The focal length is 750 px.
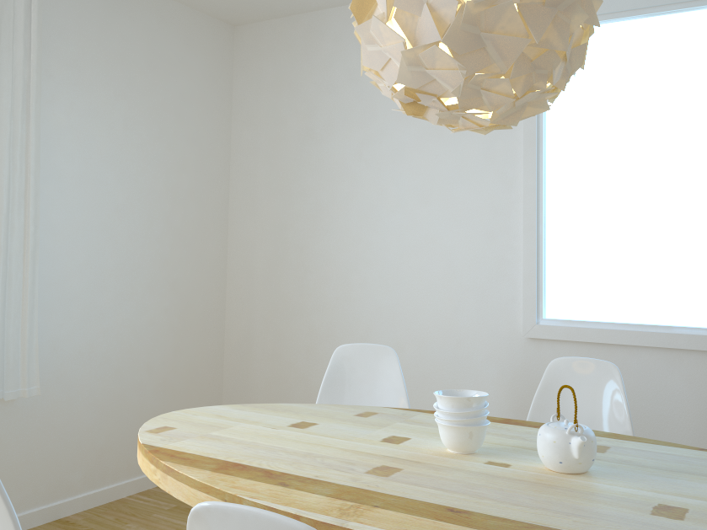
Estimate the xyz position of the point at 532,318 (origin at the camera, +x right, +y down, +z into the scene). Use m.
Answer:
(0.84, 0.25, 3.56)

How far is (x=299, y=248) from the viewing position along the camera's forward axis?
4316 mm

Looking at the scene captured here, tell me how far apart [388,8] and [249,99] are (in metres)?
2.89

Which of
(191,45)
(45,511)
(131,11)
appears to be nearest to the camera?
(45,511)

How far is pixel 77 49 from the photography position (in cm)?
359

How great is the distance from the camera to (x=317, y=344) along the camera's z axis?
4245mm

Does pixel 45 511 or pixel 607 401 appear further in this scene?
pixel 45 511

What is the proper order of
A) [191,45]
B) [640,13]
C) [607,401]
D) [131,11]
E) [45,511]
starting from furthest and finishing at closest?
[191,45] > [131,11] > [45,511] > [640,13] > [607,401]

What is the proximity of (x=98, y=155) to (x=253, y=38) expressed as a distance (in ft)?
4.38

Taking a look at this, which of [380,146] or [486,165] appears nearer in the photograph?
[486,165]

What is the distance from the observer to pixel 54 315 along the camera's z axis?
3.54 metres

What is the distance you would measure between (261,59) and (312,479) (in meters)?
3.23

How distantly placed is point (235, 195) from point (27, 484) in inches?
77.0

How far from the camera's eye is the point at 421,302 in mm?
3913

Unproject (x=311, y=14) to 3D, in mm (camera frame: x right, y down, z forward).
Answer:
(-248, -1471, 4287)

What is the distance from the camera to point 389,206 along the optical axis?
401 cm

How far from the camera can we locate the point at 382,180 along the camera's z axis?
4.03m

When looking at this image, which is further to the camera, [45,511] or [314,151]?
[314,151]

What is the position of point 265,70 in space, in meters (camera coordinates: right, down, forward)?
(-0.53, -1.18, 4.46)

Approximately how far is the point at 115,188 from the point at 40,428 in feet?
3.98

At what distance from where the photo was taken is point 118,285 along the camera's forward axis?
12.7ft

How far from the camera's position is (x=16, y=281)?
3.29 metres

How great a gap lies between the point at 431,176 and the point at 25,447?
234cm
